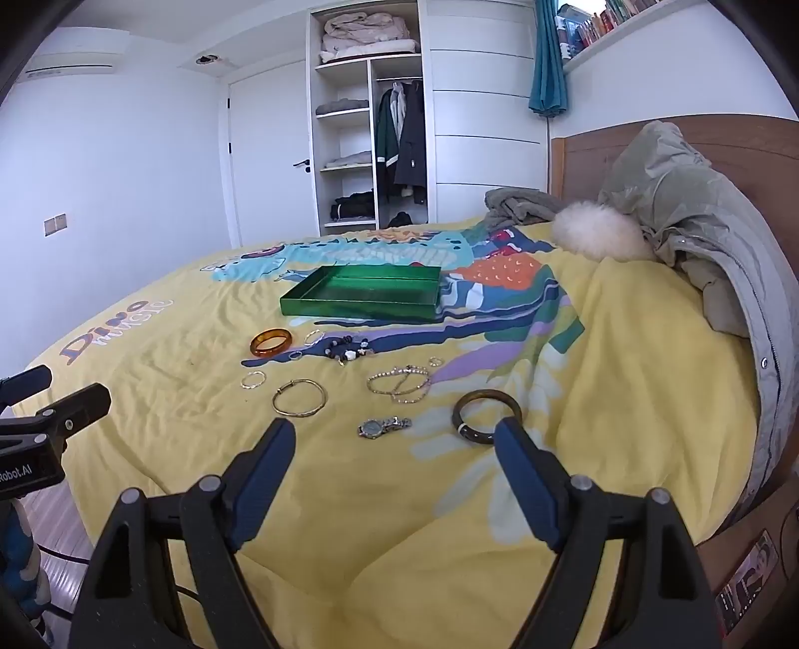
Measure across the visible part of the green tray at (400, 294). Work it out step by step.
True size ~ 31.0 cm
Edge pixels: (292, 288), (438, 295)
Size in pixels = sqrt((438 - 292)**2 + (295 - 288)**2) = 146 px
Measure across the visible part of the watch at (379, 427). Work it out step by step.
True size ~ 5.8 cm
Edge pixels: (358, 430), (411, 425)
Size in pixels = sqrt((411 - 358)**2 + (430 - 425)**2) = 53 px
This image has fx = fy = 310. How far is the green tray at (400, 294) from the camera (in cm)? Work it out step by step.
Depth = focal length * true size / size in pixels = 310 * 31.0 / 146 = 65.8 cm
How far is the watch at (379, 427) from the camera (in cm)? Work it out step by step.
Depth = focal length * true size / size in pixels = 310 * 5.8 / 53 = 33.9 cm
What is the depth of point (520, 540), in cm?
18.7
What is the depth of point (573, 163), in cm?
107.1
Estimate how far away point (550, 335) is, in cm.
38.2
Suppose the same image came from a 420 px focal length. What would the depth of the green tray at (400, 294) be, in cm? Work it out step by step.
Depth = focal length * true size / size in pixels = 420 * 31.0 / 146 = 89.2 cm
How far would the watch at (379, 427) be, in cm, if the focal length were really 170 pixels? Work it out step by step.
Depth = focal length * true size / size in pixels = 170 * 5.8 / 53 = 18.6 cm
